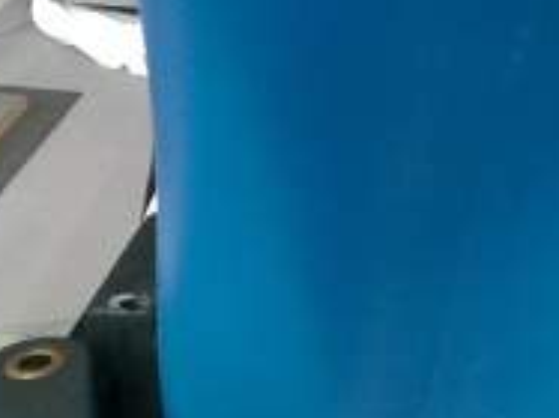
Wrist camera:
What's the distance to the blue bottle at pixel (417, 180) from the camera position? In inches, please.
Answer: Depth: 1.9 inches.
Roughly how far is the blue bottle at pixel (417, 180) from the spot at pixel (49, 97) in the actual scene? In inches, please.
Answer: Close to 71.3 inches.
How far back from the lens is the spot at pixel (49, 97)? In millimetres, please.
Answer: The spot at pixel (49, 97) sits about 1726 millimetres away.
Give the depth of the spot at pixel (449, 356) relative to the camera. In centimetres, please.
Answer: Maybe 5.6 centimetres.
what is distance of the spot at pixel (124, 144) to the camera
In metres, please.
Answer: 1.541 metres.
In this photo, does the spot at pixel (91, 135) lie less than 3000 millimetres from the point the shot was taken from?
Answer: yes
